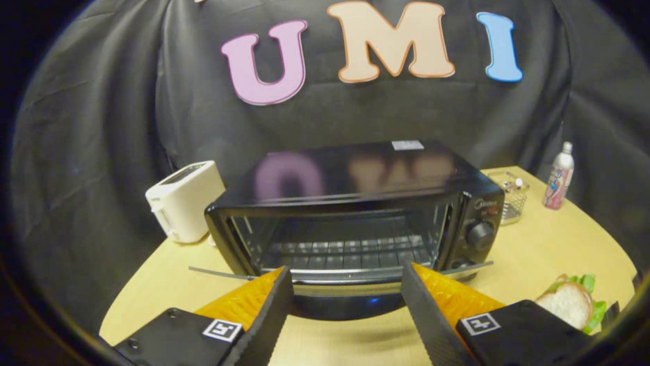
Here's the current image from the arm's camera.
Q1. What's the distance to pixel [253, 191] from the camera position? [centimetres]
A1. around 26.0cm

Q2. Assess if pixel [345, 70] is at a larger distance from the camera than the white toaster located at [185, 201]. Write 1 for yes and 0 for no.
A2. 1

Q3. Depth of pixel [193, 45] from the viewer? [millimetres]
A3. around 589mm

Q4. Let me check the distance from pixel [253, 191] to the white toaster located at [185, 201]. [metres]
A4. around 0.313m

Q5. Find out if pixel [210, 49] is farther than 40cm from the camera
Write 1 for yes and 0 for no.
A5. 1

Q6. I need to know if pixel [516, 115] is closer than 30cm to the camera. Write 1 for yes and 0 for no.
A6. 0

